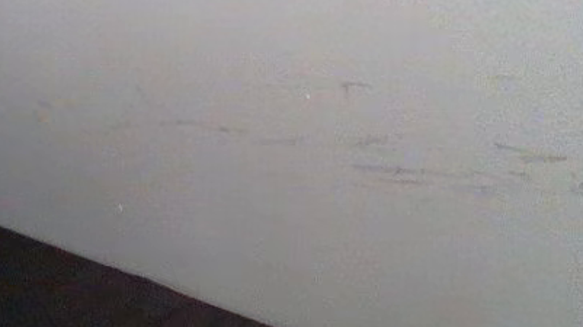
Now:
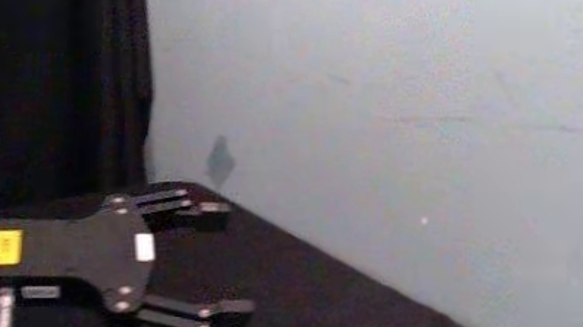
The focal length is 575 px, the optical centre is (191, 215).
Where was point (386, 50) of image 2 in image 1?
[70, 77]
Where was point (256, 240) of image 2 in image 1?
[5, 249]
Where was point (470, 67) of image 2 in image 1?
[121, 85]
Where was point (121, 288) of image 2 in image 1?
out of view
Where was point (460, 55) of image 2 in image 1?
[114, 77]
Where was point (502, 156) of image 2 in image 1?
[153, 148]
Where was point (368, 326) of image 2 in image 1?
[84, 296]
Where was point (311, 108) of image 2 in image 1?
[31, 130]
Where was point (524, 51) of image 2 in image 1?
[148, 70]
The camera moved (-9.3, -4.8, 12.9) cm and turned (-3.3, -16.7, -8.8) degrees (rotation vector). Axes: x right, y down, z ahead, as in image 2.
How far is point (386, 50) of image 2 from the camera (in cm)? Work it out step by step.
Match in image 1: (70, 77)
Lens distortion: small
Corrected for the turn = (70, 77) rotated by (3.3, 16.7, 8.8) degrees = (263, 39)
Shift in x = 263 - 386 = -123 px
Pixels from centre = 263 - 191 = 72 px
Depth = (focal length * move right - pixels from centre * move ahead) / shift = (575 * (-9.3) - 72 * 12.9) / (-123) = (-5347.5 - 928.8) / (-123) = -6276.3 / (-123) = 51.0 cm
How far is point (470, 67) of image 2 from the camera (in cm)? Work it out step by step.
Match in image 1: (121, 85)
Lens distortion: small
Corrected for the turn = (121, 85) rotated by (3.3, 16.7, 8.8) degrees = (314, 51)
Shift in x = 314 - 470 = -156 px
Pixels from centre = 314 - 191 = 123 px
Depth = (focal length * move right - pixels from centre * move ahead) / shift = (575 * (-9.3) - 123 * 12.9) / (-156) = (-5347.5 - 1586.7) / (-156) = -6934.2 / (-156) = 44.4 cm
